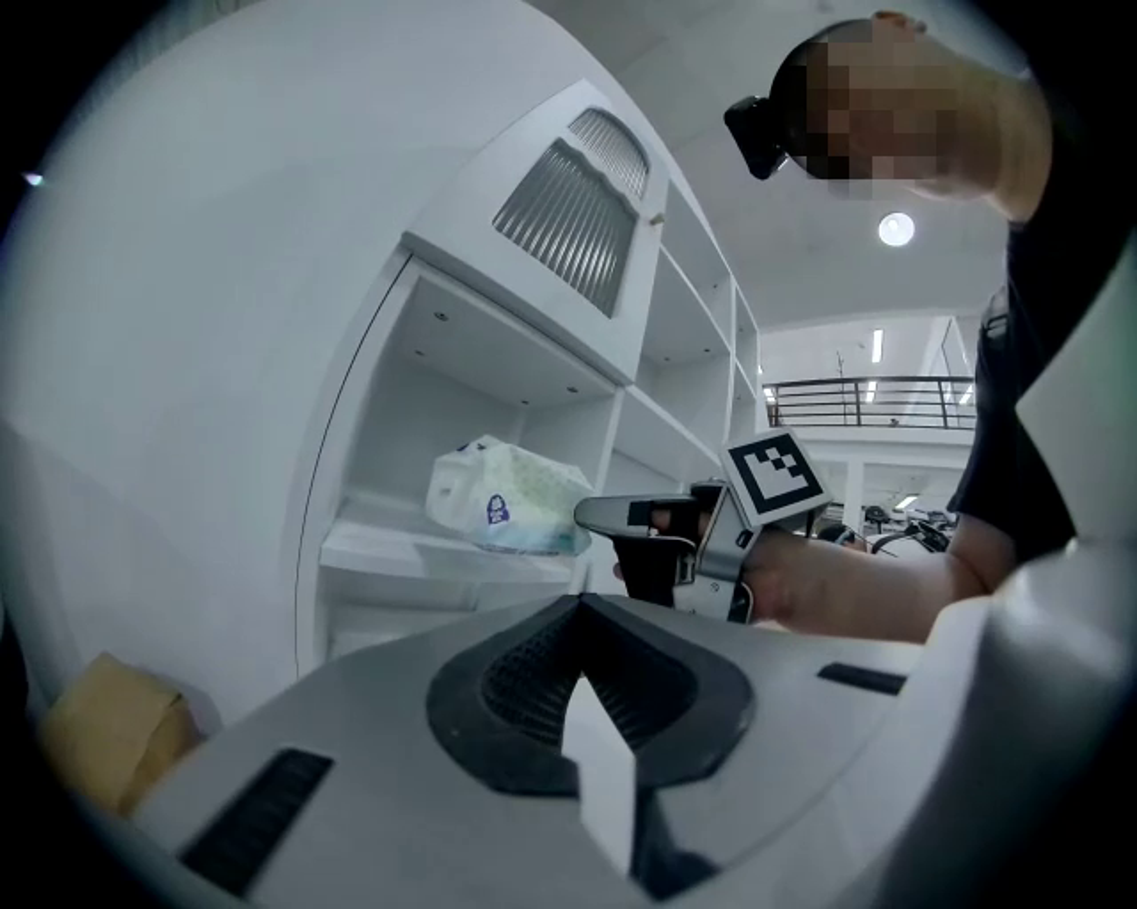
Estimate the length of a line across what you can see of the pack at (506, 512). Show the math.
Actual size ≈ 8.2 cm
Edge pixels: (493, 550), (530, 452)
Apparent size = sqrt((530 - 493)^2 + (550 - 452)^2) = 105 px
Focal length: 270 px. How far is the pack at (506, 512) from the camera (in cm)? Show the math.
Depth = focal length * actual size / apparent size = 270 * 8.2 / 105 = 21.1 cm
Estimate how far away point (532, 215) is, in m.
0.235
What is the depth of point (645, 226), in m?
0.361
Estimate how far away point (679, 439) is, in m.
0.498
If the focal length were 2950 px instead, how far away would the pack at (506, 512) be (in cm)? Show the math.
Depth = focal length * actual size / apparent size = 2950 * 8.2 / 105 = 230.4 cm
